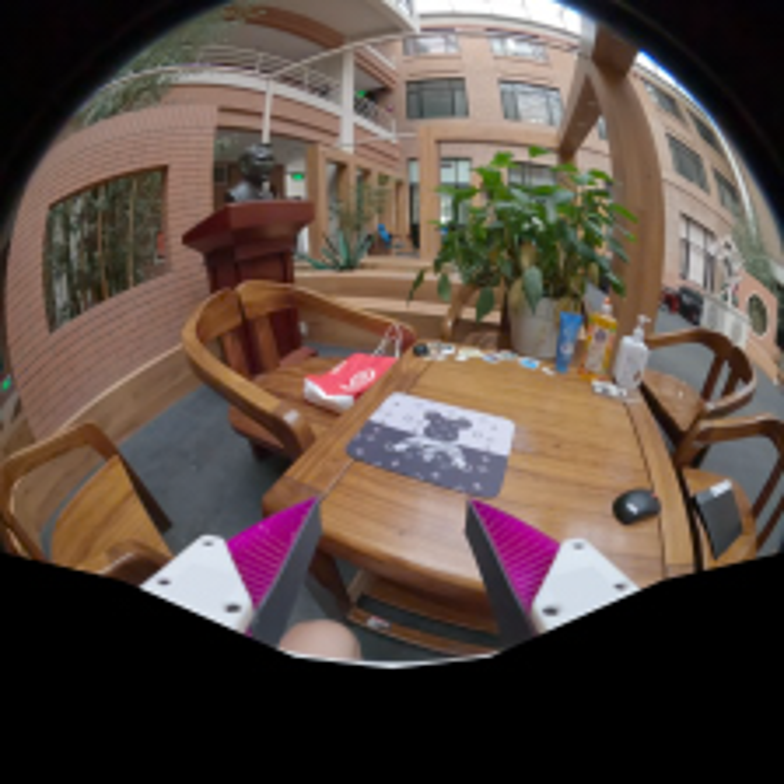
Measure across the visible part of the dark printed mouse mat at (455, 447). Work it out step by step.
True size ≈ 25.5 cm
Edge pixels: (364, 425), (506, 460)
Size in the image = √((506 − 364)² + (460 − 425)²) = 146 px
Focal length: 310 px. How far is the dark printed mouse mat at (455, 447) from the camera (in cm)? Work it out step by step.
Distance = focal length × true size / size in the image = 310 × 25.5 / 146 = 54.1 cm
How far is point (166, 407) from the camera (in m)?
1.618
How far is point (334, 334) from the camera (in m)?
2.392
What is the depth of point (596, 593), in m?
0.061
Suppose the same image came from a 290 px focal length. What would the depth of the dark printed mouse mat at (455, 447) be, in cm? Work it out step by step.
Distance = focal length × true size / size in the image = 290 × 25.5 / 146 = 50.7 cm
